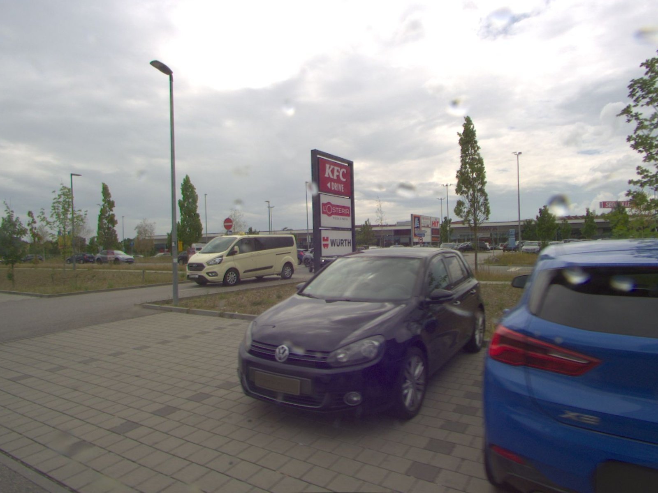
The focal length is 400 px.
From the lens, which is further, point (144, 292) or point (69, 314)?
point (144, 292)

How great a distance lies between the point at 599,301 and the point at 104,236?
40010 millimetres

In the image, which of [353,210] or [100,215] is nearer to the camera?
[353,210]

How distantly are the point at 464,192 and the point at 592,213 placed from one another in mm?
49712

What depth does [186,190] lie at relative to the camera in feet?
99.6

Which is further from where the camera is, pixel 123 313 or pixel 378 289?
pixel 123 313

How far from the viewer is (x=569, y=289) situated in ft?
6.80

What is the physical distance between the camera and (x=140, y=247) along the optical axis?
213 ft

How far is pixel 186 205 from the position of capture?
99.1 feet

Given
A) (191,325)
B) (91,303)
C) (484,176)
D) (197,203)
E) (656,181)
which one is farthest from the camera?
(197,203)

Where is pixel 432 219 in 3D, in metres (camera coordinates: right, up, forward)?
(12.00, 3.02, 46.20)

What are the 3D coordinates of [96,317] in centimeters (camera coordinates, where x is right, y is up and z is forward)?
(-514, -151, 906)

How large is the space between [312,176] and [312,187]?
32 cm

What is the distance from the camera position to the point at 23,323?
8.63 m

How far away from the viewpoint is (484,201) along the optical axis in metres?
18.1

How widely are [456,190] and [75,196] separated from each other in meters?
20.7

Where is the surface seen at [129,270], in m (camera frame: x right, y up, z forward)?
(-13.24, -1.55, 27.15)

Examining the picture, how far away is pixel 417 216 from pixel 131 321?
36.9m

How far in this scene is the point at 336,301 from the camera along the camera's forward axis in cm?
420

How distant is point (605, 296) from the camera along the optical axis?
1985 mm

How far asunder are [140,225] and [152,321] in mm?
62009

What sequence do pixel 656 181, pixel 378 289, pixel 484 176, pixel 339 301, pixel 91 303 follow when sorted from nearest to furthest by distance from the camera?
pixel 339 301, pixel 378 289, pixel 656 181, pixel 91 303, pixel 484 176

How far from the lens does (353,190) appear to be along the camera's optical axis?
15153 mm
